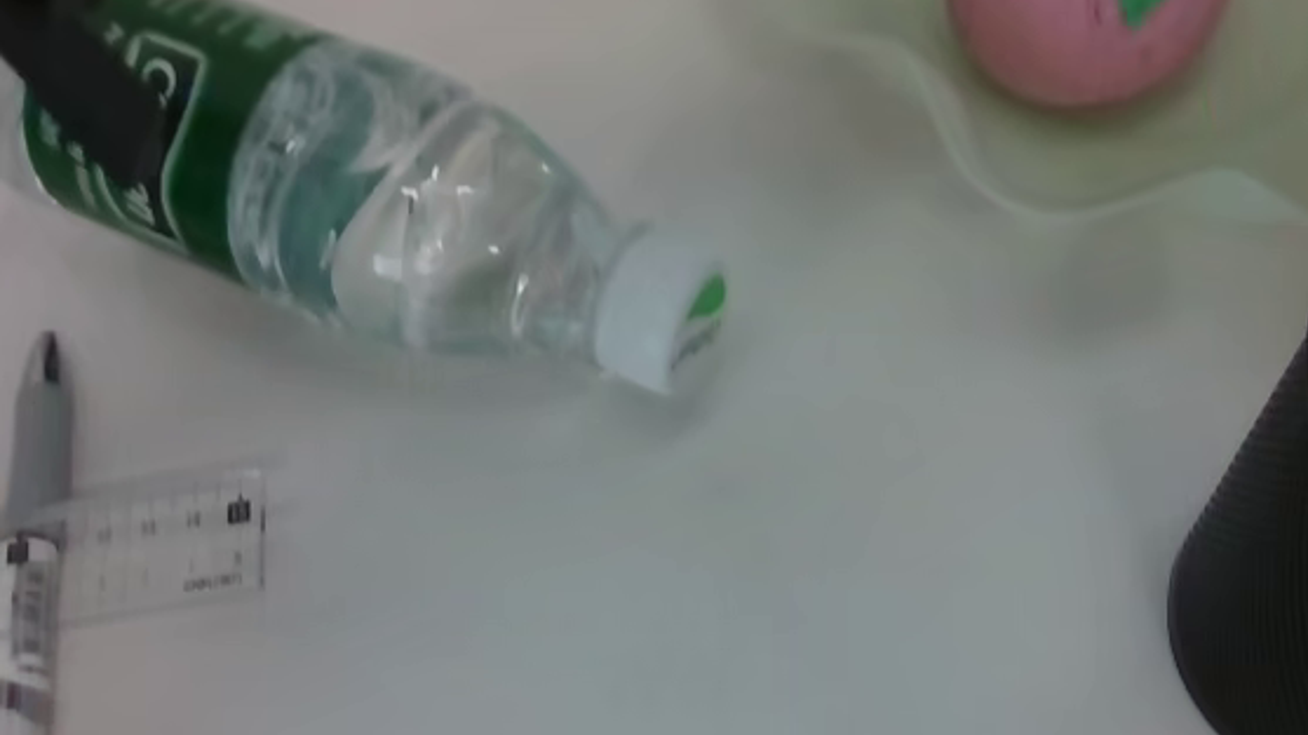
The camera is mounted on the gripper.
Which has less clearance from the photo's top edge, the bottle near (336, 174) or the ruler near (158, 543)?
the bottle

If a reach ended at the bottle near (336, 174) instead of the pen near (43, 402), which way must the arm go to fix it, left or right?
left

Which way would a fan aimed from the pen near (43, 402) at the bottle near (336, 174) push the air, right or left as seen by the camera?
right

